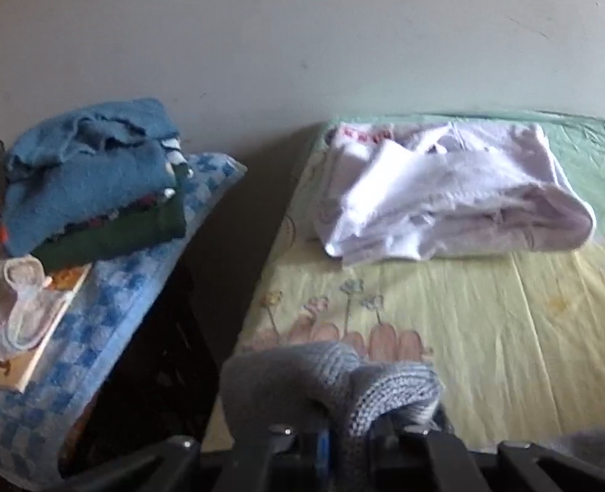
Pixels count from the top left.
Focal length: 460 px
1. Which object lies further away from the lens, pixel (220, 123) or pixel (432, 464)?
pixel (220, 123)
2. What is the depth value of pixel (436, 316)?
30.6cm
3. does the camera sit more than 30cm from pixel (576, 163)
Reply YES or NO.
YES
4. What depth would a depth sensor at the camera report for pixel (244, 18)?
55.1cm
